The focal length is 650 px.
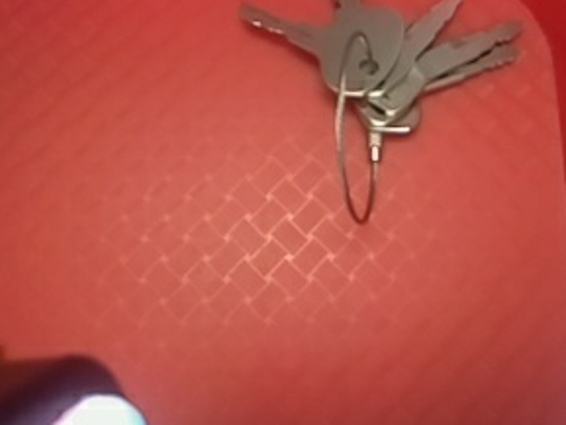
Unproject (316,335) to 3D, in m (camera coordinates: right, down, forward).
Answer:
(0.009, 0.034, 0.183)

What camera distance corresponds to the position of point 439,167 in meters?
0.188

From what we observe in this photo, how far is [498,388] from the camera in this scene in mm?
177

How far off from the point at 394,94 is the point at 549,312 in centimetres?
7.7

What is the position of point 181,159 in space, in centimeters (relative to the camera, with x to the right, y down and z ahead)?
(-2.9, -1.5, 19.3)

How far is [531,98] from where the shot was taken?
0.190 metres

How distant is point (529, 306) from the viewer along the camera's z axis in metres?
0.180

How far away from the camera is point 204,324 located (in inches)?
7.28

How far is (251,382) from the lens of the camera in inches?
7.15

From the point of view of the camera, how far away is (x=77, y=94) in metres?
0.197

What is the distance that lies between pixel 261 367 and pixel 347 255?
0.039 m

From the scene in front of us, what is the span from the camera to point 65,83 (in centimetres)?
19.8

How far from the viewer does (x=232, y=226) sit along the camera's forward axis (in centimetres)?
18.9

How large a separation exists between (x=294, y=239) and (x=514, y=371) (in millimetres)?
72

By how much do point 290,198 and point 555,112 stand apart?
8.5 centimetres

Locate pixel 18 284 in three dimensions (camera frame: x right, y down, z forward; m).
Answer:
(-0.073, 0.020, 0.189)

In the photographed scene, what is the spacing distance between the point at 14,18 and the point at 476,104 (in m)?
0.143

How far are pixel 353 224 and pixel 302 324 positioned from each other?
0.103 feet
